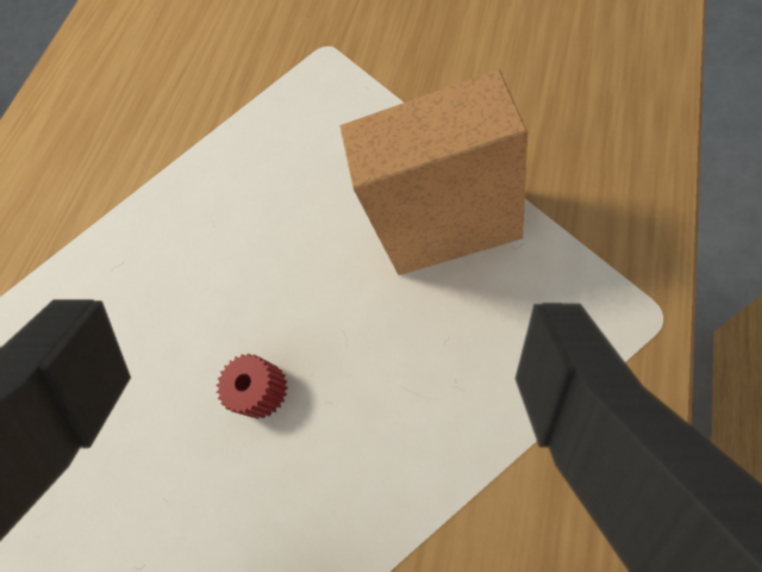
Along the approach vector, what's the offset from the TCP to the gear? In millimetres, please. Digits only.
86

State whether the gear appears left or right of the gripper.
left

Lateral offset direction of the box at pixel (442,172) relative to the TCP: left or right?
right

Which side of the fingers is the spot at pixel (64,541) on, and how far over? In millimetres, please.
160 to the left

